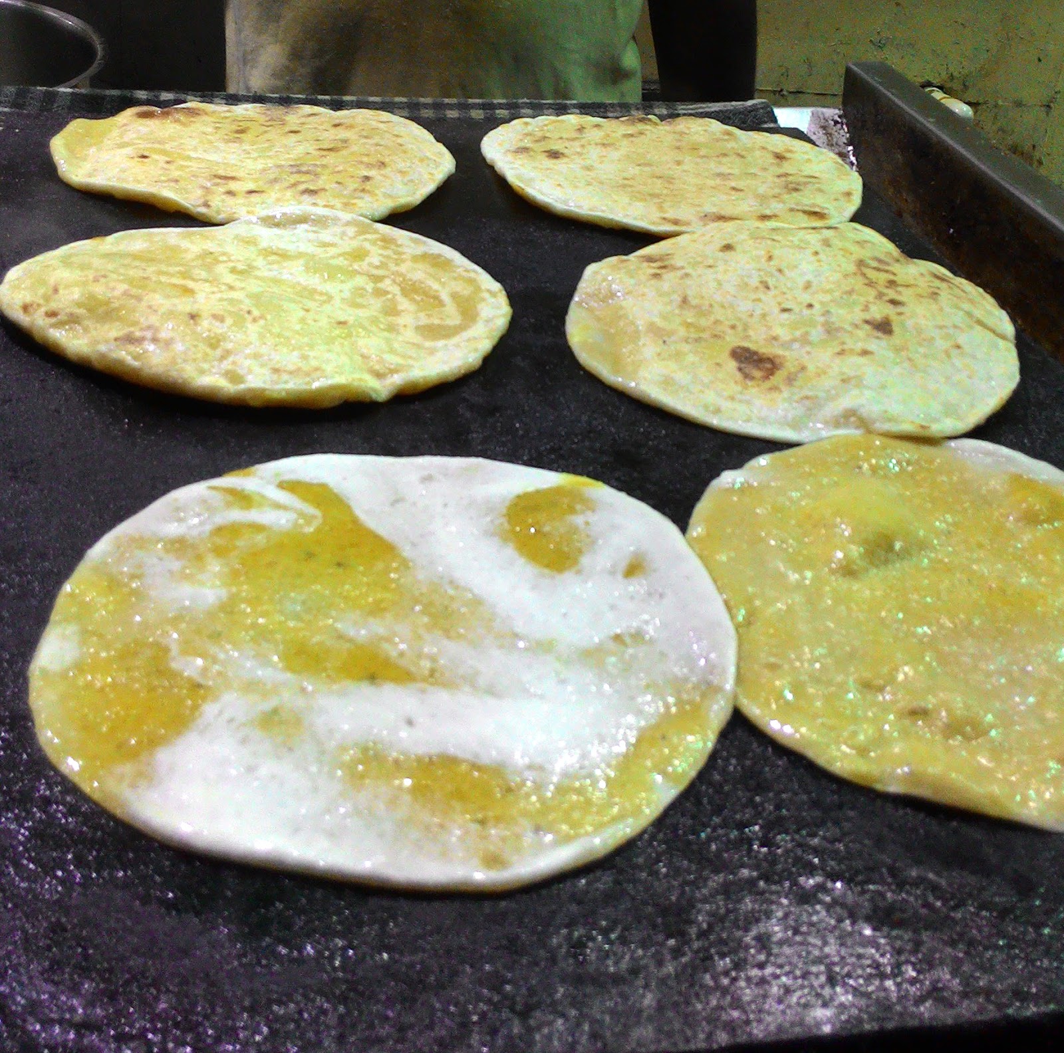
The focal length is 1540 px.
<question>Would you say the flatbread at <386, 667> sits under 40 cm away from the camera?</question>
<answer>No.</answer>
